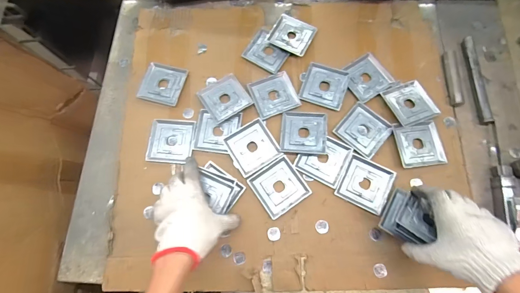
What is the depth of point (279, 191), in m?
0.503
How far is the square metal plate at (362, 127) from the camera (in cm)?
53.7
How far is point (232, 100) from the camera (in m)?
0.557
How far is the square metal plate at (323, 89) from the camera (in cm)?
56.5
